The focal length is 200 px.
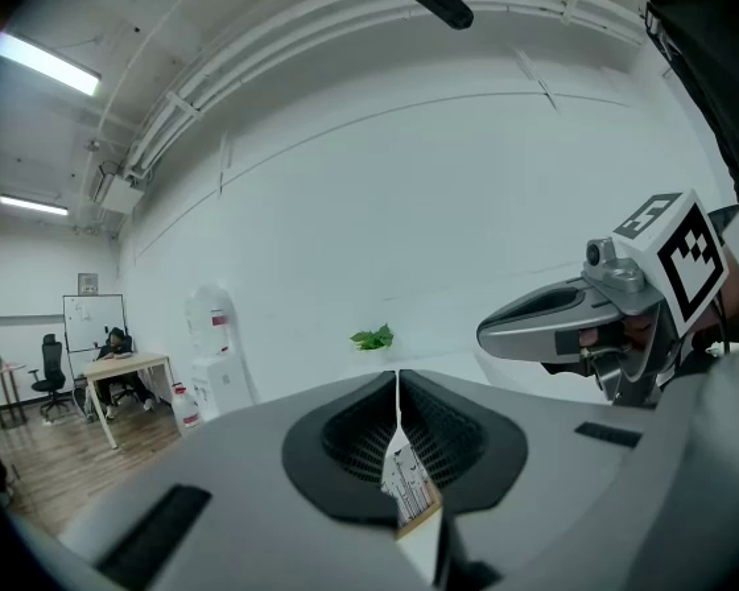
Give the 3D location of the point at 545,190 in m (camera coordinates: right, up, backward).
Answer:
(0.847, 0.501, -0.672)

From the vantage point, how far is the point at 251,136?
116.2 cm

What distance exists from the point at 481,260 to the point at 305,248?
894mm

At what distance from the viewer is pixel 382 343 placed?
888 mm

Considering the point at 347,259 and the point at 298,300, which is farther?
the point at 298,300

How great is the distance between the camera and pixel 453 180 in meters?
0.805

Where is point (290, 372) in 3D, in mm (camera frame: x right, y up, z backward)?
(-473, -464, -1146)

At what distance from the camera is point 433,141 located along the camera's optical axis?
0.810 m

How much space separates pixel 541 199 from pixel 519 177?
6.15 inches

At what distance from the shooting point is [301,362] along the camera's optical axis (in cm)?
111.6

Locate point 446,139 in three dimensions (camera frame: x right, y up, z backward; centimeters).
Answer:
(37.7, 79.3, -78.8)

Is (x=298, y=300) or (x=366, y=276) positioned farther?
(x=298, y=300)

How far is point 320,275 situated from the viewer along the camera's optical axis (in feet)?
3.407

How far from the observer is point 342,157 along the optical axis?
0.959 metres

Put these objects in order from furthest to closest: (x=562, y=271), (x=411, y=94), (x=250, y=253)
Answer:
(x=250, y=253) → (x=411, y=94) → (x=562, y=271)

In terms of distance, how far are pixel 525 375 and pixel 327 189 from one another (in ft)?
4.587

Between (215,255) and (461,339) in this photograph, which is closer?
(461,339)

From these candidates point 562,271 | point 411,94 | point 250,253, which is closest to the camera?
point 562,271

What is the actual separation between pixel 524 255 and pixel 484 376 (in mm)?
578

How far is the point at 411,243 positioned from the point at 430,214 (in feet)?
0.551

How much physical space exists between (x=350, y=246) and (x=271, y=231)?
0.537 metres

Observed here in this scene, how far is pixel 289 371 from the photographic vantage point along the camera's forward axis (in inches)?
45.20

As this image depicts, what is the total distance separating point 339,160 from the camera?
3.162ft
